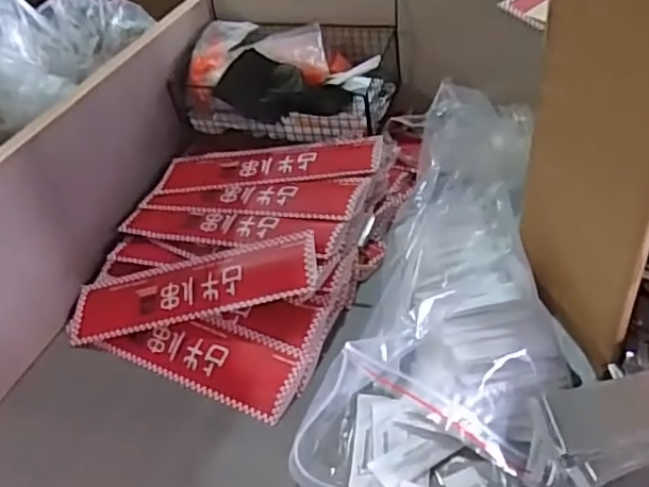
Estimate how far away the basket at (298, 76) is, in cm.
85.9
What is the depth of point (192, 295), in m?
0.671
